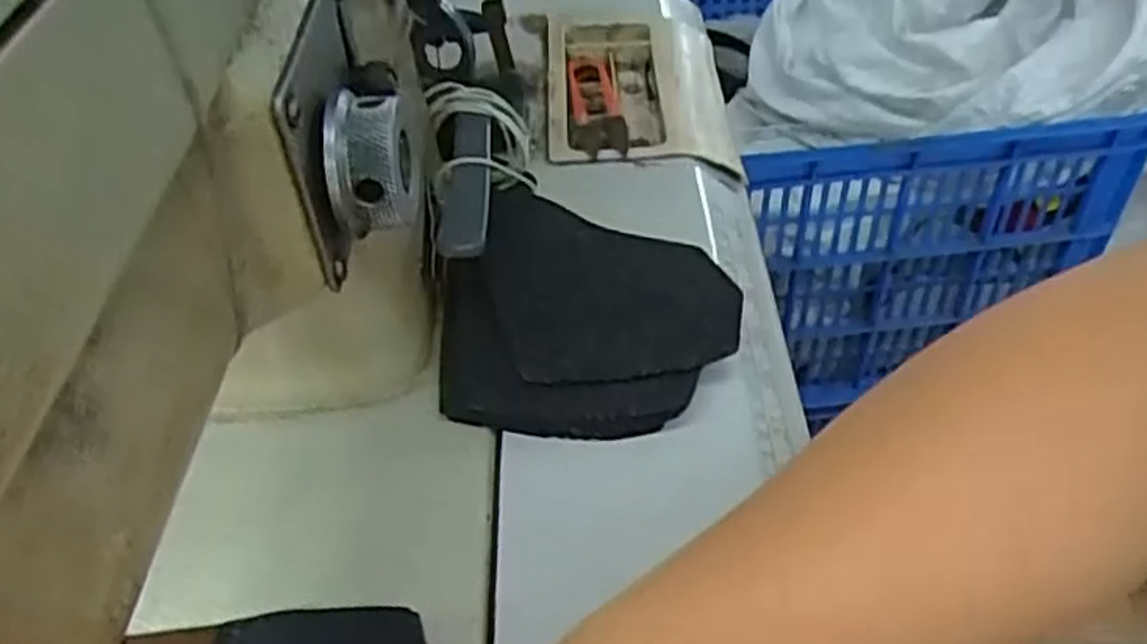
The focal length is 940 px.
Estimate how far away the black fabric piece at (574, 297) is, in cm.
39.2
